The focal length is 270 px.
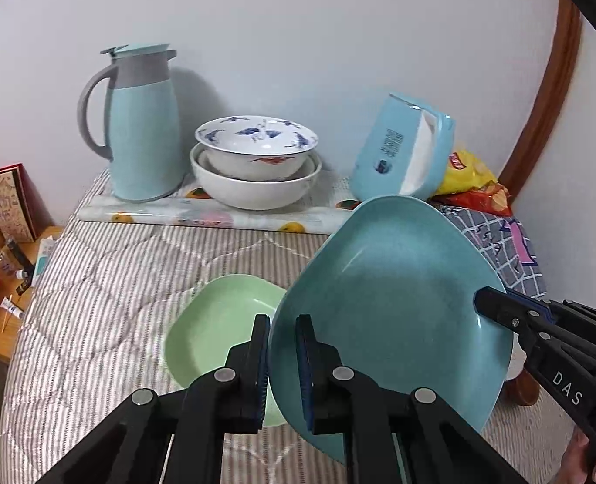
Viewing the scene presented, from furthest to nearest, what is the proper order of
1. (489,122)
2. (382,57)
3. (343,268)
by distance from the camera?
(489,122) → (382,57) → (343,268)

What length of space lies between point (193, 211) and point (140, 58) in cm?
23.1

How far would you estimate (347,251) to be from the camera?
14.7 centimetres

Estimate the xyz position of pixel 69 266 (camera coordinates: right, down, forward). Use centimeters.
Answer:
(-30.9, 2.9, 26.6)

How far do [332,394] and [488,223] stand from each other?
1.595 ft

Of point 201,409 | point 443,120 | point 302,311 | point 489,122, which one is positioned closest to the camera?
point 201,409

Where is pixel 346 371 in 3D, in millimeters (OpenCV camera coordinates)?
(16, 40, 76)

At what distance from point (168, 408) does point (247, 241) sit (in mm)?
303

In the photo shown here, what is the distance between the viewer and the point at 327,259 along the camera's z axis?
0.444ft

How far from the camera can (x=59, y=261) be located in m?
0.264

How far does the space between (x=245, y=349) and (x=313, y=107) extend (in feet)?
1.521

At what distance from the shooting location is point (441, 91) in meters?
0.433

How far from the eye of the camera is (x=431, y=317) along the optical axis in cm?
14.8

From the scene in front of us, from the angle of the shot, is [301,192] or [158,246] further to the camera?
[301,192]

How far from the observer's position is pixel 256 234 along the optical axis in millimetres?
369

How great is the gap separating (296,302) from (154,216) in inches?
11.84

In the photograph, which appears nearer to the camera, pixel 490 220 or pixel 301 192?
pixel 301 192

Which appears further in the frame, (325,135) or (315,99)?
(325,135)

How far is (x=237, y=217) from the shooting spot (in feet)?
1.173

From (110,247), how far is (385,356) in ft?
1.166

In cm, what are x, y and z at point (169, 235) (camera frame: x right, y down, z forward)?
(-17.5, -1.0, 33.8)

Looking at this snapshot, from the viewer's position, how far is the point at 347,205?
0.461 metres

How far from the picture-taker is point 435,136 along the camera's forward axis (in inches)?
12.35
